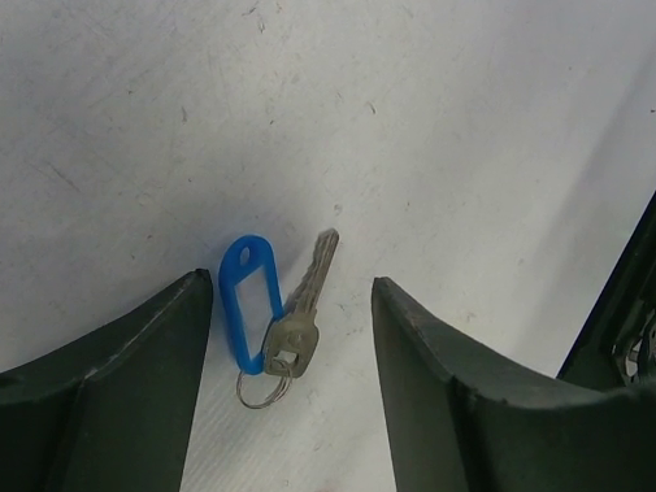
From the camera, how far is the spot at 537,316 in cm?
28.8
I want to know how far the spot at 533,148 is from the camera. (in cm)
25.3
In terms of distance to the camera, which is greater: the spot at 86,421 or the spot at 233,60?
spot at 233,60
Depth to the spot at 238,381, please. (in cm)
16.8
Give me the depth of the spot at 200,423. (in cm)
16.2
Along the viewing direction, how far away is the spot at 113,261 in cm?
13.4
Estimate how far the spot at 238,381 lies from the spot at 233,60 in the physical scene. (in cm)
10.1
